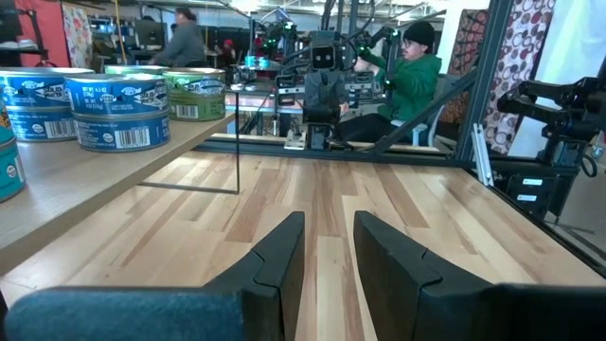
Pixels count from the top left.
To be in line with the green-labelled can at pixel (194, 84), the fingertips should slide 159mm left.
Seen from the wrist camera, the blue-labelled tuna can at pixel (11, 167) is offset from the fingertips by 196mm left.
The approach depth from the fingertips to the green-labelled can at pixel (194, 84) is about 327mm.
